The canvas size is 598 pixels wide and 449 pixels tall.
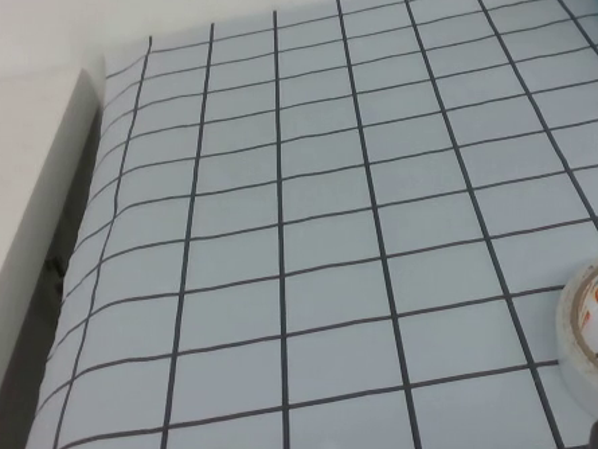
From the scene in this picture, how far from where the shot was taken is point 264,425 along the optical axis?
302 millimetres

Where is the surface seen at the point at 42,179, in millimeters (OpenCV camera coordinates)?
(-152, -26, 499)

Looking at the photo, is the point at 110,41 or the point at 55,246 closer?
the point at 55,246

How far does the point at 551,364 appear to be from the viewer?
0.970ft

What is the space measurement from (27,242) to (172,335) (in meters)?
0.150

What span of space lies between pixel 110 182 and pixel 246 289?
0.139m

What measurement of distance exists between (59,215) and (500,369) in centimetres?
31.2

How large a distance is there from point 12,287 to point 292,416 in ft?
0.651

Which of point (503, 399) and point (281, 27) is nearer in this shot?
point (503, 399)

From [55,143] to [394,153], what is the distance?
22.8 cm

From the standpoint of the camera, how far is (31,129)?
54.3 centimetres

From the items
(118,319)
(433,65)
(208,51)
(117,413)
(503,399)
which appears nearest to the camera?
(503,399)

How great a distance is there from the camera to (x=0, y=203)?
476 millimetres

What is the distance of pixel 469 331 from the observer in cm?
31.8

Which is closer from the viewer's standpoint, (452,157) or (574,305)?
(574,305)

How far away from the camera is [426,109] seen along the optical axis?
46.0 cm

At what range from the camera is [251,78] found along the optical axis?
1.747 feet

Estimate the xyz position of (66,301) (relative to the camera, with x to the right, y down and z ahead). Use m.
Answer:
(-0.110, 0.037, 0.393)

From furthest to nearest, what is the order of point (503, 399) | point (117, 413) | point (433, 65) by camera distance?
1. point (433, 65)
2. point (117, 413)
3. point (503, 399)

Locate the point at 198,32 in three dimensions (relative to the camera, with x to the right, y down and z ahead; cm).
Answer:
(-7.2, -13.8, 60.5)

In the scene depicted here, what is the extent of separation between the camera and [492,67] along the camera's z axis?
1.582ft

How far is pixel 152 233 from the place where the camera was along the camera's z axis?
1.361 feet

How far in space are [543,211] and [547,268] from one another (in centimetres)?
3.9
